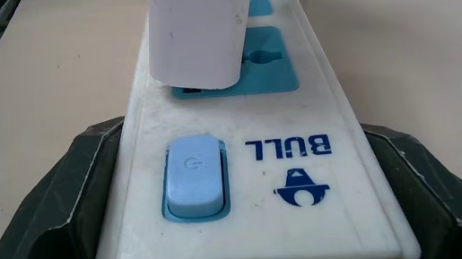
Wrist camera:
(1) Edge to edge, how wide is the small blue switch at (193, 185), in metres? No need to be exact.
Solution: Maybe 0.01 metres.
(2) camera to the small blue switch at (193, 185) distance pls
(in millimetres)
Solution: Maybe 67 millimetres.
